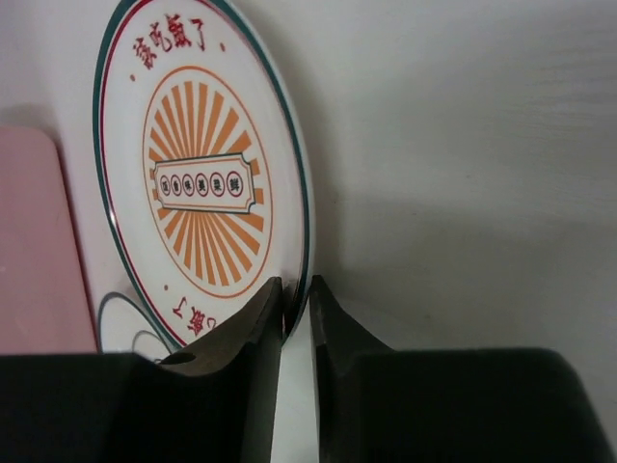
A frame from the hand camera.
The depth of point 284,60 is 14 cm.
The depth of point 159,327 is 23 cm.
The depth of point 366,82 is 12 cm.
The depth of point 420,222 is 11 cm.
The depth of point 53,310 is 35 cm.
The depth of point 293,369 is 17 cm.
